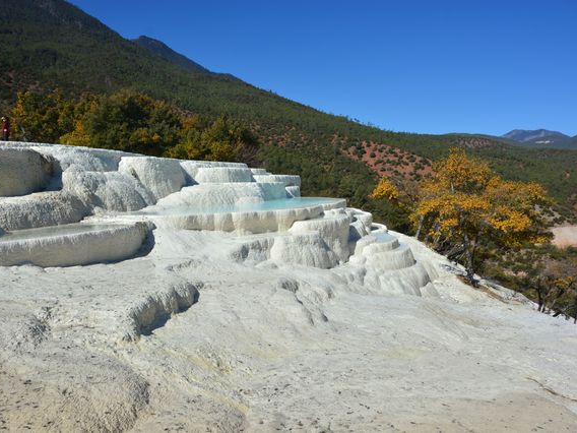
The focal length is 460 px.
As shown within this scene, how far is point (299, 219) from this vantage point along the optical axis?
455 inches

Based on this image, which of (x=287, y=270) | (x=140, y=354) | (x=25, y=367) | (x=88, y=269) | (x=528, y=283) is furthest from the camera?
(x=528, y=283)

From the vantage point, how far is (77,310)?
569 cm

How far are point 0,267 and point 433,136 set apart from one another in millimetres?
59965

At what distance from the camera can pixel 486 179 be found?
764 inches

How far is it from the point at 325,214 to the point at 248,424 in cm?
863

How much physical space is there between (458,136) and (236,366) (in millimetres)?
64285

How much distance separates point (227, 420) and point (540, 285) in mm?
17578

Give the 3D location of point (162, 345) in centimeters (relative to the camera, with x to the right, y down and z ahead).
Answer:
(-150, 152, 552)

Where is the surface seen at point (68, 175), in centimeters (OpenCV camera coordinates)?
(-497, -93, 1061)

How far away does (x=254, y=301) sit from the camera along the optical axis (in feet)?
24.2

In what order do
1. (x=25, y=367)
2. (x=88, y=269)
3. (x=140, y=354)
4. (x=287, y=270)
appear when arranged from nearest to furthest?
(x=25, y=367)
(x=140, y=354)
(x=88, y=269)
(x=287, y=270)

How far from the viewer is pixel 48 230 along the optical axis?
339 inches

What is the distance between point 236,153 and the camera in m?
25.6

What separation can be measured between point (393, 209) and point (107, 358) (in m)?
22.4

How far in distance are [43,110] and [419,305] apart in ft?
73.8

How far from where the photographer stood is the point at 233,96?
169 ft

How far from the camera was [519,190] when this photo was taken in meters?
16.3

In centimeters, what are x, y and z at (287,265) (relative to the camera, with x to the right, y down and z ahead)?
(-1, 104, 979)

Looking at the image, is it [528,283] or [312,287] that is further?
[528,283]

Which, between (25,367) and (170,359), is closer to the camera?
(25,367)

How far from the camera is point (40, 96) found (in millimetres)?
26445

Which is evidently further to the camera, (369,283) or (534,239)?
(534,239)
